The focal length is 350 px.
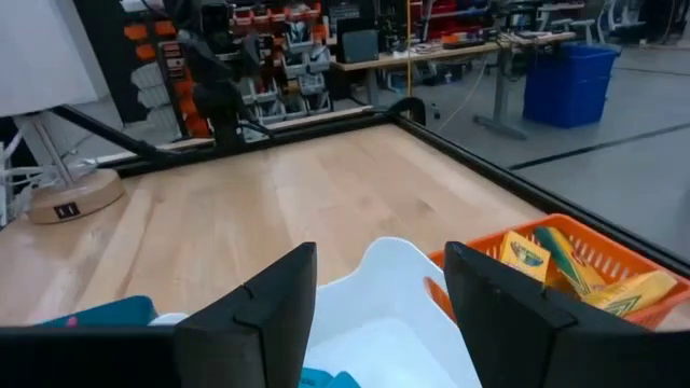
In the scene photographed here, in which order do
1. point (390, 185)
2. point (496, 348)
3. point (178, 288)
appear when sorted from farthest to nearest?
point (390, 185) > point (178, 288) > point (496, 348)

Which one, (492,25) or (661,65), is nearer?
(492,25)

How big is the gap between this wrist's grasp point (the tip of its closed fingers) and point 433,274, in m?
0.148

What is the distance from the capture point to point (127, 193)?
0.612 metres

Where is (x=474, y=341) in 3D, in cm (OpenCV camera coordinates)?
(3.2, 3.6, 8.6)

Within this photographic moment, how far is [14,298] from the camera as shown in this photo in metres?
0.387

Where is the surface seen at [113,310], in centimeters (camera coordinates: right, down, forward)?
(-17.7, 8.7, 26.2)

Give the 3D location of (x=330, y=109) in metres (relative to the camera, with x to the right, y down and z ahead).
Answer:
(-0.112, -0.607, 2.434)

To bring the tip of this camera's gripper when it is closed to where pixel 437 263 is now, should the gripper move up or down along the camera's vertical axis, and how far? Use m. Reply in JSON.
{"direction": "down", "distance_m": 0.036}

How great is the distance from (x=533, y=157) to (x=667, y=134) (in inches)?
43.17

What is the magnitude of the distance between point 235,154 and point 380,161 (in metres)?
0.312

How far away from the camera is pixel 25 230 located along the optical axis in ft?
1.731

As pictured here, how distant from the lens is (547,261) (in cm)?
27.3

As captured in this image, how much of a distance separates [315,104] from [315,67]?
249mm

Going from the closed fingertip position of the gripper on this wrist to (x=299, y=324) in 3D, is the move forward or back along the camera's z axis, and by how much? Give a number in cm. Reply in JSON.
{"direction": "back", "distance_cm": 2.8}

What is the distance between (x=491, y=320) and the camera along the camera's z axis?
0.256 feet

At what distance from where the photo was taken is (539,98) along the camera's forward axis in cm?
308.6

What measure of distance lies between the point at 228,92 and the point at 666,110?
393.6 cm

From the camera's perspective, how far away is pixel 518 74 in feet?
10.167

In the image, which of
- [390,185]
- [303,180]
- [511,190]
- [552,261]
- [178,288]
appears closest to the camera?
[552,261]

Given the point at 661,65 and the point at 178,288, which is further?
the point at 661,65

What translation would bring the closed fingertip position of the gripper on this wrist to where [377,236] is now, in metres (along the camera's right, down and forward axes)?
(0.027, 0.030, 0.309)

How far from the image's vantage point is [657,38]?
4.675 m

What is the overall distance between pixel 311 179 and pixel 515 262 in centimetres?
37.6

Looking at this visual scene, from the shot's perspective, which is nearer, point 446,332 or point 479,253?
point 479,253

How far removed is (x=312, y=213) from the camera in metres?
0.481

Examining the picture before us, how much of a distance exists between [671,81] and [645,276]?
496.9 cm
